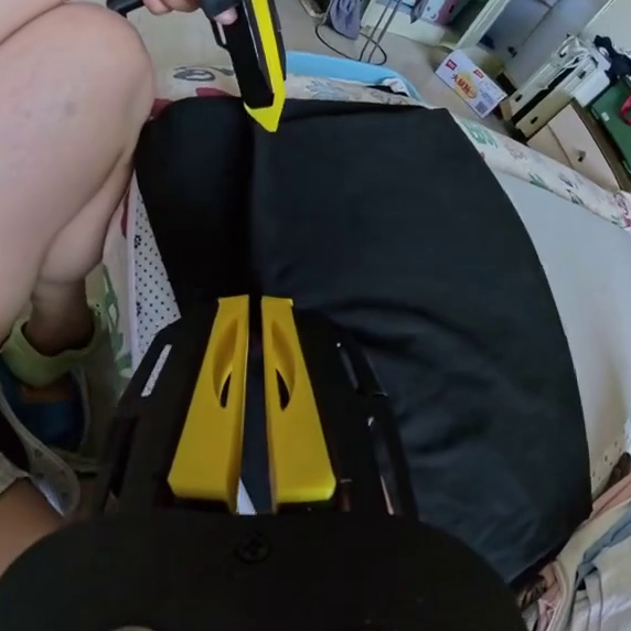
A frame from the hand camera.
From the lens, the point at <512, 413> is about 44.6 cm away.
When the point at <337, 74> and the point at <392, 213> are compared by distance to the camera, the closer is the point at <392, 213>.
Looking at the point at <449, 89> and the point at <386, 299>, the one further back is the point at <449, 89>.
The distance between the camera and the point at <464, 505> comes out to 37.7 cm.
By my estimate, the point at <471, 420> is 40.9 cm from the camera.
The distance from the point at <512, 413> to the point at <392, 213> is 36.5 cm.
